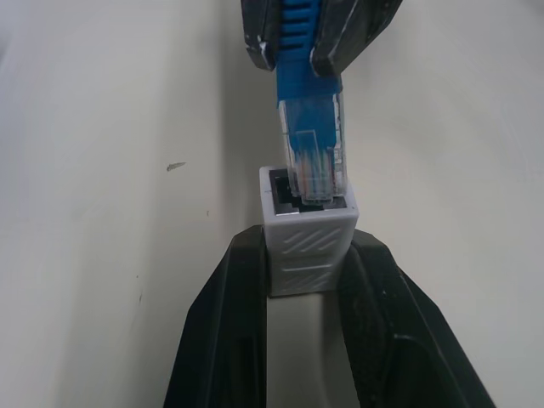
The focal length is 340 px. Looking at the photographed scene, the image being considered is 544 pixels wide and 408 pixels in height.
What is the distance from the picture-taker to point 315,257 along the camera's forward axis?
0.080 meters

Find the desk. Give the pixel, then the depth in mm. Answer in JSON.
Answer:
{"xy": [111, 213], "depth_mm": 109}

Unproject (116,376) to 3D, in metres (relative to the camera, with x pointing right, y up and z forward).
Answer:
(-0.040, -0.044, 0.084)

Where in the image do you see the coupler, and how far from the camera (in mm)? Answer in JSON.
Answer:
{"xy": [308, 229], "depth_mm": 73}

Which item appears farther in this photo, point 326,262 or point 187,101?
point 187,101

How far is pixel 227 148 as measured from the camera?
0.122 meters

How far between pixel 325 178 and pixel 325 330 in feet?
0.142

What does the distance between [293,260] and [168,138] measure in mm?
74

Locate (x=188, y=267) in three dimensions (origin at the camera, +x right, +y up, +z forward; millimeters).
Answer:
(-25, -18, 99)

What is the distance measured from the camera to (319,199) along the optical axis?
0.073 meters

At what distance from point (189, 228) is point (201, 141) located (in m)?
0.036

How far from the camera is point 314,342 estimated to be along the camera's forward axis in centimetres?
8.8

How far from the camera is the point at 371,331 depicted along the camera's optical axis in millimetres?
64

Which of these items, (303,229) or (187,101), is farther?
(187,101)

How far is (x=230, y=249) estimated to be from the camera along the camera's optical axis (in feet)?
0.252

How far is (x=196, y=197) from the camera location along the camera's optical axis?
0.112 m

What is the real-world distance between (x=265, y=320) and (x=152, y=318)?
3.8cm

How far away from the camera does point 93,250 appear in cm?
10.2

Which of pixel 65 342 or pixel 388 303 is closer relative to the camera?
pixel 388 303

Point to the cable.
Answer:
(308, 51)
